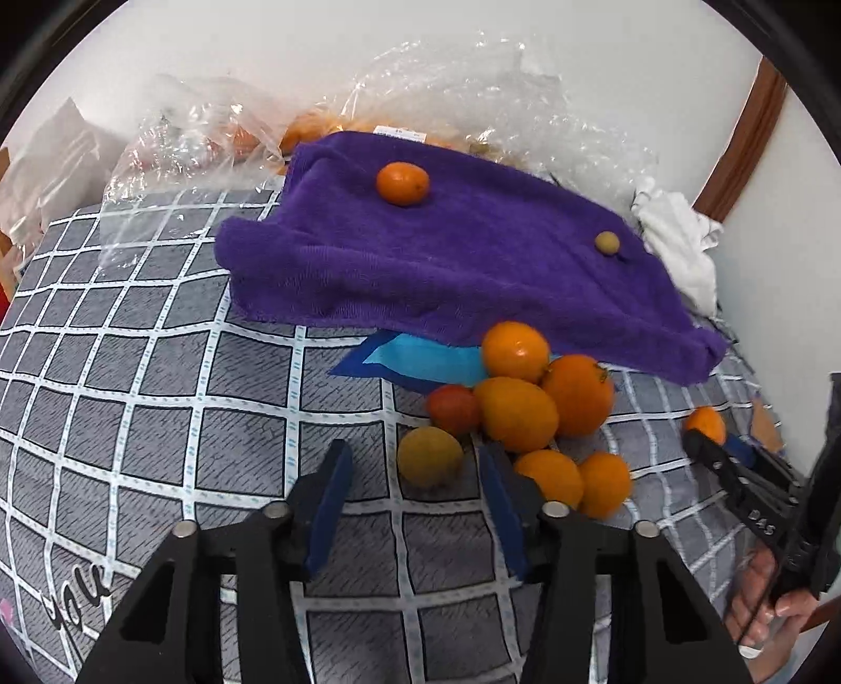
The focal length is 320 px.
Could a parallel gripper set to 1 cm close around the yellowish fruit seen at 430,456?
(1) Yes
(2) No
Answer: 2
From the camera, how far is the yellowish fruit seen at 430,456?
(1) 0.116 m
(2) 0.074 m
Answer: 1
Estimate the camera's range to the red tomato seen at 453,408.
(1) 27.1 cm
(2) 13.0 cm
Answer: 2
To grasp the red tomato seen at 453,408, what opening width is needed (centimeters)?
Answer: 2.1 cm
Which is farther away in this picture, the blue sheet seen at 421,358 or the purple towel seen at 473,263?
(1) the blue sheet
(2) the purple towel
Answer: 2
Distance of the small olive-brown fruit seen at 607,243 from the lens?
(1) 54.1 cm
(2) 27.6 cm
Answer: 2
